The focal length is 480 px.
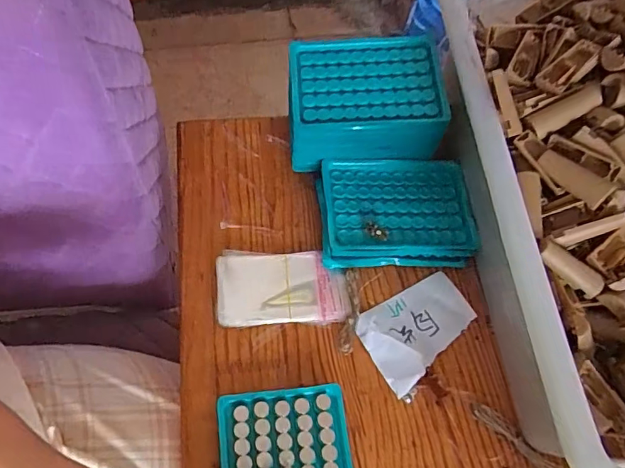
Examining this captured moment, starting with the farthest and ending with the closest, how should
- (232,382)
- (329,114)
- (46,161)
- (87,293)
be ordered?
(87,293) → (329,114) → (232,382) → (46,161)

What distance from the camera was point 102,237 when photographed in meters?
0.405

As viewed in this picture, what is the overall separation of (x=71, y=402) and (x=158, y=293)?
0.197 meters

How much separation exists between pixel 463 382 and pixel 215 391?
197mm

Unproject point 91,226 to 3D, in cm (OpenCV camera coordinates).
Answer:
(-18.5, -0.6, 39.2)

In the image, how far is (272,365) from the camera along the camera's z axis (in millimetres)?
382

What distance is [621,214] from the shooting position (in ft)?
1.084

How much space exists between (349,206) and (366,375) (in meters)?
0.147

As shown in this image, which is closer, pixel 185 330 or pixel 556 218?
pixel 556 218

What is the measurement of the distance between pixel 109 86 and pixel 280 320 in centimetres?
22.2

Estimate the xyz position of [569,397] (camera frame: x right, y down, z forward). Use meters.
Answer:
(0.151, 0.097, 0.292)

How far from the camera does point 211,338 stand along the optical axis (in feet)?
1.272

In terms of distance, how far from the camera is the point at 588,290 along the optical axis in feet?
1.100

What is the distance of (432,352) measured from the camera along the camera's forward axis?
40.0 cm

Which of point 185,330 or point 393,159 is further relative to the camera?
point 393,159

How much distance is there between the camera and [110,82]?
337 millimetres

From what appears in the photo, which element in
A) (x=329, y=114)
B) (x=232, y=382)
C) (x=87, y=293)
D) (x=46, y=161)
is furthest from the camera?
(x=87, y=293)

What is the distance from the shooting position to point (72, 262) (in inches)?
16.78

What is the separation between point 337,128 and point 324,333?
17.4 cm

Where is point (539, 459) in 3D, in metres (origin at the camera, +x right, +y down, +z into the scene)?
(0.167, 0.167, 0.364)

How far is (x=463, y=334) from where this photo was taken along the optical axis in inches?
16.17

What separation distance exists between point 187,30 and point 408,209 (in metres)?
1.044
